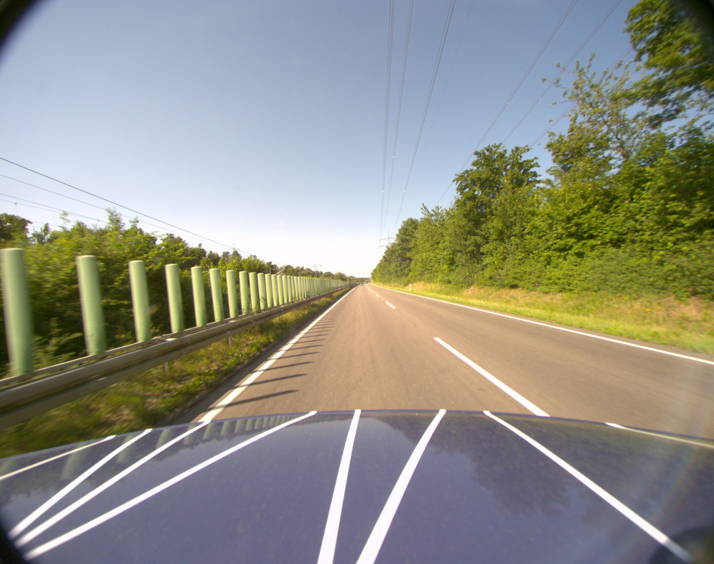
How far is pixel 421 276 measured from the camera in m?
42.6

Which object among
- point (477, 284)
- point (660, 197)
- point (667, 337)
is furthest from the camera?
point (477, 284)

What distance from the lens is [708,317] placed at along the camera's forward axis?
22.2 feet

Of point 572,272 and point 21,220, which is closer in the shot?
point 572,272

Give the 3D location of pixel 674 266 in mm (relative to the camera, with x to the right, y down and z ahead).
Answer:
(10471, -612, 8309)

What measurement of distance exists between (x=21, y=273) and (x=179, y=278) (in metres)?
4.31

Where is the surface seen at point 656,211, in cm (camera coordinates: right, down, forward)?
(1156, -283, 974)

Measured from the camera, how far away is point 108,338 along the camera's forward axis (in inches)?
209

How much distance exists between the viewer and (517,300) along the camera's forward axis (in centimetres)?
1435

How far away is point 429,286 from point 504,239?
17570 mm

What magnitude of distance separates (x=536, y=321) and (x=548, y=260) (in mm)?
6889

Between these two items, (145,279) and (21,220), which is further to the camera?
(21,220)

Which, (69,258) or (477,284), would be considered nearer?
(69,258)

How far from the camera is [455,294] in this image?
24.1 metres

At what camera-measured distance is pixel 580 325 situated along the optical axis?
786cm

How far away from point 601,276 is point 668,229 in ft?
7.90

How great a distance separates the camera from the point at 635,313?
8.06m

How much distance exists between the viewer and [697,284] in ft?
23.4

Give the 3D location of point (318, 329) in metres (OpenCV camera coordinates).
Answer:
(-1.46, 1.63, 9.21)

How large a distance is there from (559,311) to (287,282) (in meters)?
12.0

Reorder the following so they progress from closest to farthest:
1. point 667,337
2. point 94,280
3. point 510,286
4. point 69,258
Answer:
point 69,258 → point 94,280 → point 667,337 → point 510,286

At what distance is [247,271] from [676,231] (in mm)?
17816

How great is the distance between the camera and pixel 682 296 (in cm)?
763
